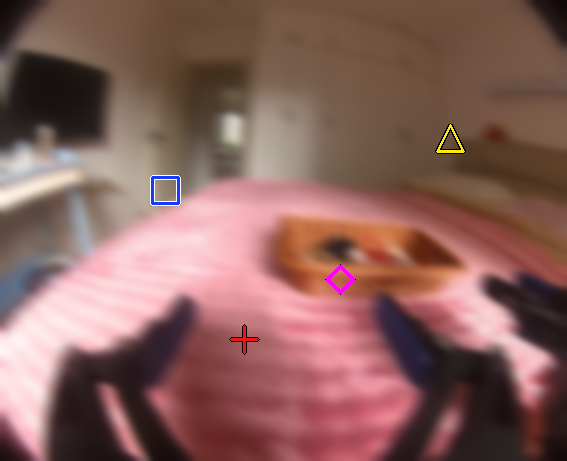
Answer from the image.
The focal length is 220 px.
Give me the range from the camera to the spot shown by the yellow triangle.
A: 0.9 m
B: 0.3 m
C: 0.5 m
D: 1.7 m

D

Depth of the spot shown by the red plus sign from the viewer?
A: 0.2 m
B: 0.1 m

A

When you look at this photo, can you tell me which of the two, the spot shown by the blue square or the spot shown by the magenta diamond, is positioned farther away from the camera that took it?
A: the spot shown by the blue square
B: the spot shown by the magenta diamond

A

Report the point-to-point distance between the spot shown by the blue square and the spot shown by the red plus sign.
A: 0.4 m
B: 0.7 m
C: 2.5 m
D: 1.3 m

C

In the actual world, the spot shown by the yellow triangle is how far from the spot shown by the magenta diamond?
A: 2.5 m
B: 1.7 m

A

